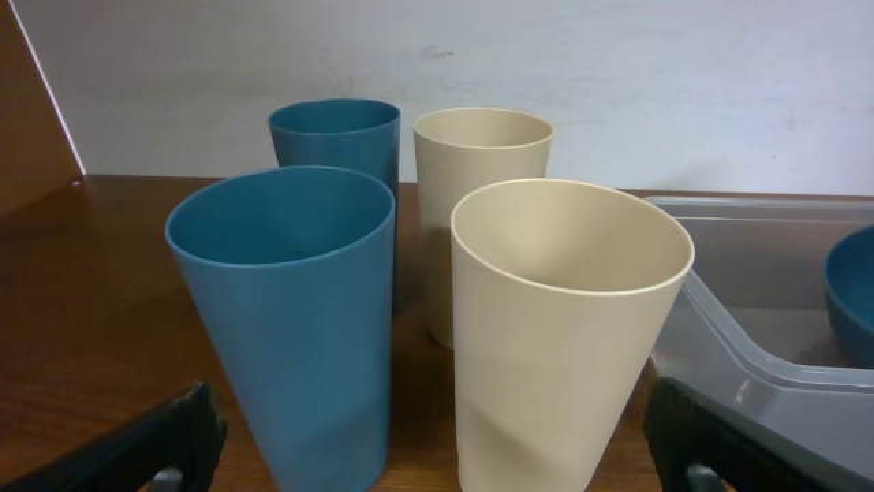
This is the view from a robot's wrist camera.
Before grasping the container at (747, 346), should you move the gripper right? yes
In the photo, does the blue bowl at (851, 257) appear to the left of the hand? no
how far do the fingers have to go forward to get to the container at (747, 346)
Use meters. approx. 0.104 m
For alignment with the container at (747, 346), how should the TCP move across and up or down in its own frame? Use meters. right 0.154 m and down 0.068 m
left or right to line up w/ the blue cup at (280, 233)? left
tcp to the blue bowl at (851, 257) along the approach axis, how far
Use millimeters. approx. 208 mm
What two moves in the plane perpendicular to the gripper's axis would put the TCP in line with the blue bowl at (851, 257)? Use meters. right 0.296 m and down 0.072 m
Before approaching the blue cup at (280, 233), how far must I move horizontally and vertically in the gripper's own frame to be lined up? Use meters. left 0.081 m and down 0.022 m
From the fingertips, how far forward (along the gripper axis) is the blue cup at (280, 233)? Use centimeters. approx. 13.8 cm
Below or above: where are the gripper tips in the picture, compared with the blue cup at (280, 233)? below
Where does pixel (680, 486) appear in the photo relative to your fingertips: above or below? below
